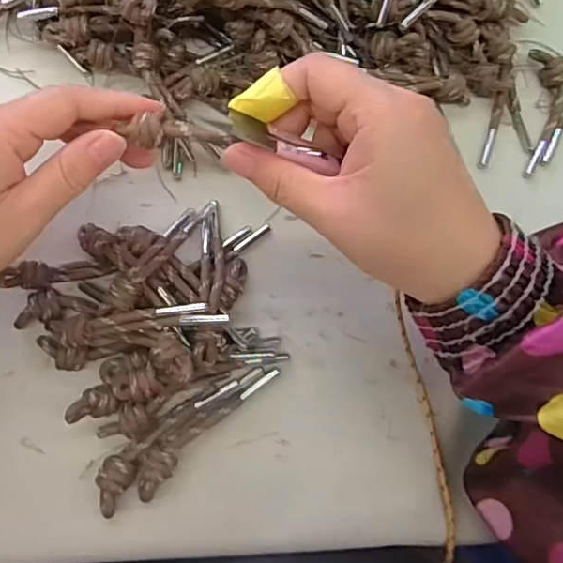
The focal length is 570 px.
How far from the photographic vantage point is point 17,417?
289 mm

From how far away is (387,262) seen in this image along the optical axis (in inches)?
8.93

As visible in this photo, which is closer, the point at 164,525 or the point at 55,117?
the point at 55,117

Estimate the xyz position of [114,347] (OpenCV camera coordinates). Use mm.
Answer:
(-87, 31, 291)

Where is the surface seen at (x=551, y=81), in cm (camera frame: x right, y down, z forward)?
(16.0, -12.5, 35.5)

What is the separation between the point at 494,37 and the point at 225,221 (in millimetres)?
191

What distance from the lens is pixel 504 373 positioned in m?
0.23

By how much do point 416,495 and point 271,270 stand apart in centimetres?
13.3

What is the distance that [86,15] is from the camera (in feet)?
0.98

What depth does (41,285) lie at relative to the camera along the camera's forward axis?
289 millimetres

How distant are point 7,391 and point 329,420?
0.547 ft

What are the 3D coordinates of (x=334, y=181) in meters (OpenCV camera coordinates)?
(0.019, -0.041, 0.225)

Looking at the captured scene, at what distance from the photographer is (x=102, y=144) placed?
234 millimetres

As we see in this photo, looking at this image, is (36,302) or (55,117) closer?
(55,117)

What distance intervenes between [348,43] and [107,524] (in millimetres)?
291

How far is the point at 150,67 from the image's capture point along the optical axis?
0.30 m

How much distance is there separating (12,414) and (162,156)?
15.8cm

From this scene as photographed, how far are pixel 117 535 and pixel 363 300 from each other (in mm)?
170

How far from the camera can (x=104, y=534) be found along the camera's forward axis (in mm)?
282

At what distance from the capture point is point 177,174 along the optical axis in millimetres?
318
